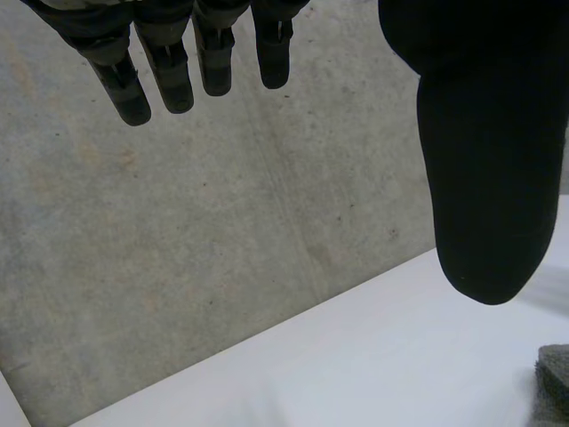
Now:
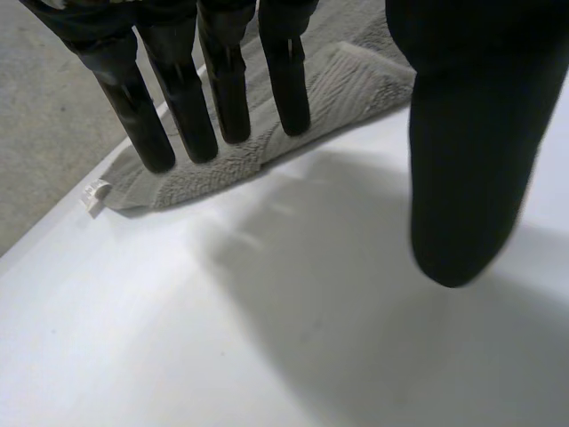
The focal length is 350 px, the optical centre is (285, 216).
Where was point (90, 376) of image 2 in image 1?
out of view
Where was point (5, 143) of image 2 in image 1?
[136, 273]
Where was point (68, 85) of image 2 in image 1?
[200, 236]
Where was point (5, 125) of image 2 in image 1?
[142, 260]
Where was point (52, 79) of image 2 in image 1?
[189, 230]
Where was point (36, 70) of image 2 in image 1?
[180, 221]
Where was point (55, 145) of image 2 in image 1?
[172, 282]
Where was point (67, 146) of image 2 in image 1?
[180, 284]
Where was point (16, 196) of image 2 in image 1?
[126, 317]
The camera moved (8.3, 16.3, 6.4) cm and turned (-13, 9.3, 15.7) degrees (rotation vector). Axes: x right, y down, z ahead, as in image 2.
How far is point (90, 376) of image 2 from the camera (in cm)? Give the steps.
Same point in image 1: out of view, so can't triangulate
Depth ~ 26.7 cm
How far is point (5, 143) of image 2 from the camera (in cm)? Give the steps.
Same point in image 1: (136, 273)
Lens distortion: small
Without the rotation = (136, 273) rotated by (13, -9.3, -15.7) degrees = (81, 244)
Disparity in y = 244 - 143 = 101 px
Pixels from centre = 244 - 216 = 28 px
Depth = (focal length * move down - pixels from centre * move ahead) / disparity = (350 * 16.3 - 28 * 6.4) / 101 = (5705 - 179.2) / 101 = 5525.8 / 101 = 54.7 cm
